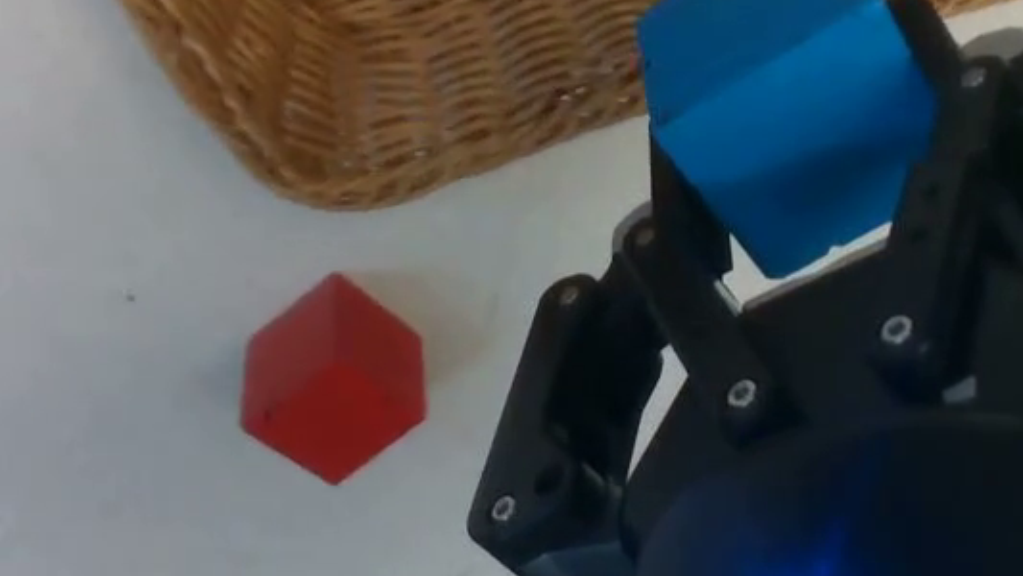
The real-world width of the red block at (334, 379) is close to 7.0 cm.
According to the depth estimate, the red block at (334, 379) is 42.5 cm from the camera.
